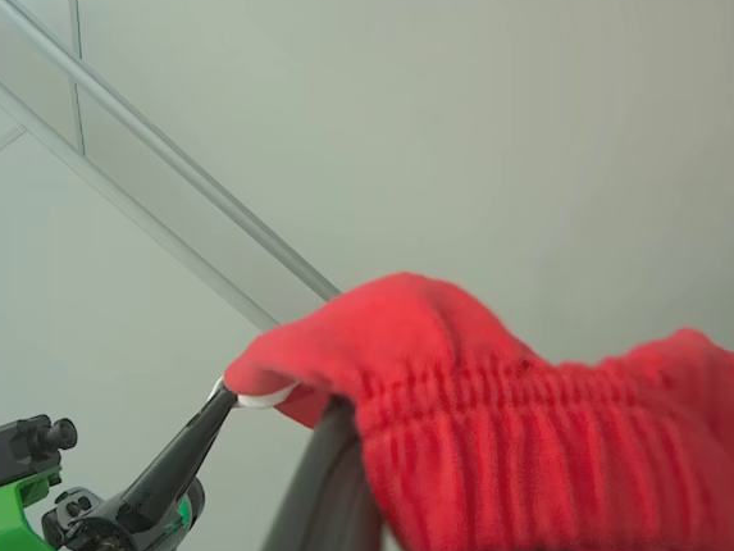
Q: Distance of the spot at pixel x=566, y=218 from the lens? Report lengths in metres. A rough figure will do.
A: The depth is 0.58 meters.
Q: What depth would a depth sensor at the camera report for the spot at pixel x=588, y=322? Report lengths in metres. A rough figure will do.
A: Somewhere near 0.68 meters.
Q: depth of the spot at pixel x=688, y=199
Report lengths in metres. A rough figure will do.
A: It's about 0.49 meters away.
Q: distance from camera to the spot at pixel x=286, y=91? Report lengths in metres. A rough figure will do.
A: Roughly 0.67 meters.
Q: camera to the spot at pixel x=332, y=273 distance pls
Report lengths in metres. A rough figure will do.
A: 0.90 meters, roughly.
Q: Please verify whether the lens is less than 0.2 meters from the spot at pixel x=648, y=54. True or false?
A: false
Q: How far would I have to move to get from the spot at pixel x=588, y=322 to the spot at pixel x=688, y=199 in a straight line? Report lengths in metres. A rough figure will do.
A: roughly 0.22 meters
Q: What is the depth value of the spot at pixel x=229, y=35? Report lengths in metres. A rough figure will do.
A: It's 0.66 meters away.
